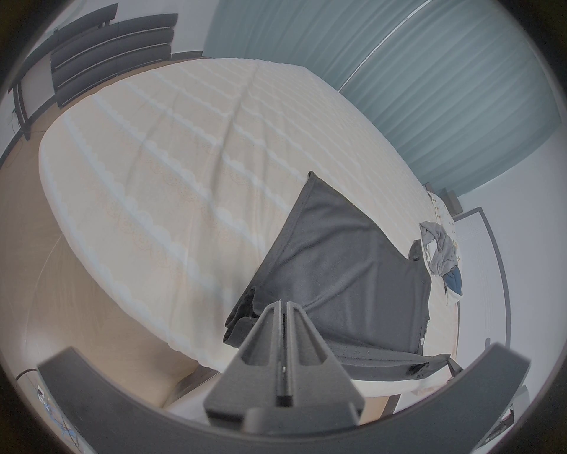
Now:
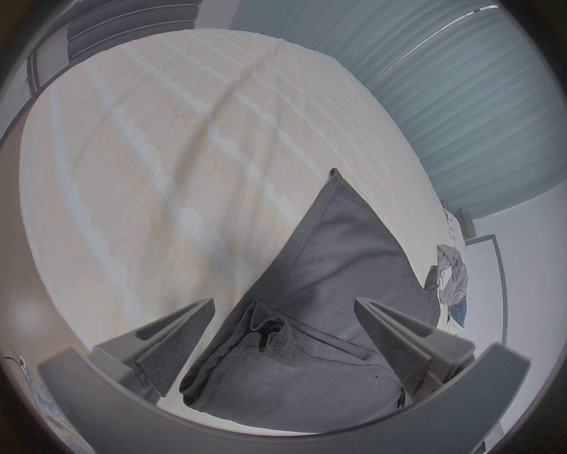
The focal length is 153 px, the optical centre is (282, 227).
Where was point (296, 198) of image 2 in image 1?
[286, 195]
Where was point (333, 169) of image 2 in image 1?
[310, 172]
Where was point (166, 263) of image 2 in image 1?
[213, 240]
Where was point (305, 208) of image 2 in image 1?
[294, 201]
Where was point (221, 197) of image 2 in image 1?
[240, 199]
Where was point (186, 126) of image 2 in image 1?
[207, 154]
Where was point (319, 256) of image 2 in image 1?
[307, 230]
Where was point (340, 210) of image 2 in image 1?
[318, 199]
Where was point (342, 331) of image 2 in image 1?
[333, 284]
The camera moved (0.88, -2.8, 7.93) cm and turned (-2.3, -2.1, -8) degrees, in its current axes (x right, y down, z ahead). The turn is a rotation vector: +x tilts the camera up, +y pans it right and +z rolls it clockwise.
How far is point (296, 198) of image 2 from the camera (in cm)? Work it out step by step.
Same point in image 1: (286, 195)
Lens distortion: small
Without the rotation = (286, 195) rotated by (2.3, 2.1, 8) degrees = (297, 190)
Shift in y = 190 - 198 = -8 px, too small to triangulate
Depth by eye ≈ 16.6 cm
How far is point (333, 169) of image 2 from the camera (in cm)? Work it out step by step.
Same point in image 1: (310, 172)
Lens distortion: small
Without the rotation = (310, 172) rotated by (2.3, 2.1, 8) degrees = (324, 169)
Shift in x = 324 - 333 = -9 px, too small to triangulate
Depth by eye ≈ 20.4 cm
